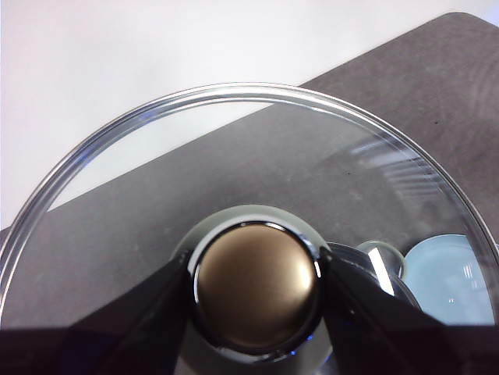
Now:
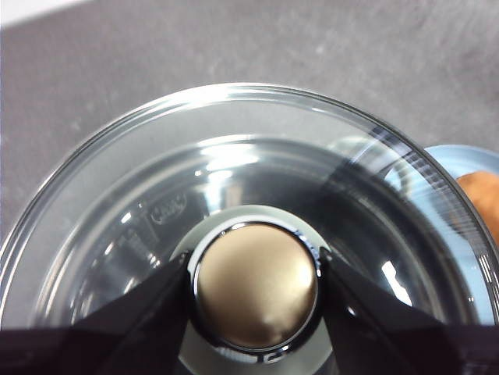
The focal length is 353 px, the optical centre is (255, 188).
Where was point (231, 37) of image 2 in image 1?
[300, 156]
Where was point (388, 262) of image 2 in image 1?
hidden
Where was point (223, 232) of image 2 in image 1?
moved
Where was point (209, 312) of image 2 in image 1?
moved
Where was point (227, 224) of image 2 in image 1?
moved
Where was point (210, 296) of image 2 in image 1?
moved
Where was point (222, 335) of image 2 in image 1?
moved
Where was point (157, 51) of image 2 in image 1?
[253, 168]
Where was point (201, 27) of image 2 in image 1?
[280, 149]
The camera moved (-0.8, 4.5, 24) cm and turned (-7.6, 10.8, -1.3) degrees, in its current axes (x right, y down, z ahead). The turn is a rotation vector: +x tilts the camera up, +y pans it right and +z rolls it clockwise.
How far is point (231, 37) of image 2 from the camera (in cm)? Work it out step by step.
Same point in image 1: (300, 156)
Lens distortion: small
Corrected for the turn = (300, 156) rotated by (7.6, -10.8, 1.3) degrees = (235, 108)
Shift in y = 108 - 37 = 71 px
Pixels from centre = 108 - 188 = -80 px
Depth = (focal length * move down - pixels from centre * move ahead) / shift = (353 * 4.5 - (-80) * 24) / 71 = (1588.5 - (-1920)) / 71 = 3508.5 / 71 = 49.4 cm
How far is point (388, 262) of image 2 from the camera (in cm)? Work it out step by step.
Same point in image 1: hidden, so can't triangulate
Depth: about 16.8 cm
